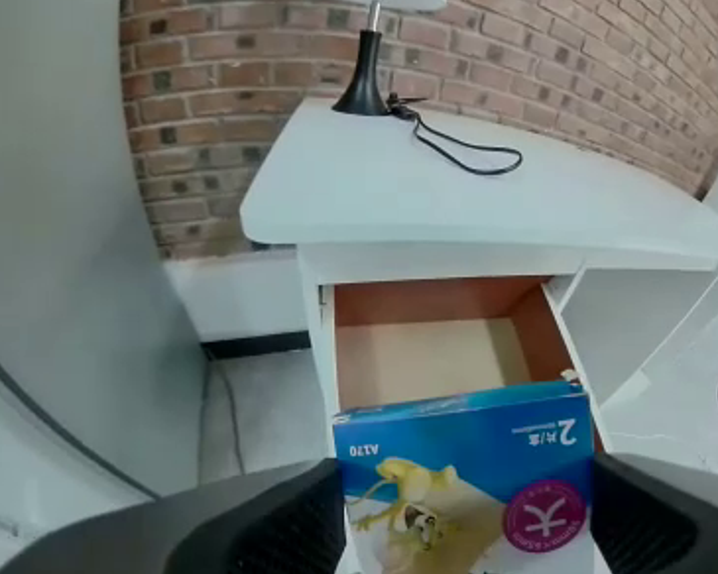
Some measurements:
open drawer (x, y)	429,356
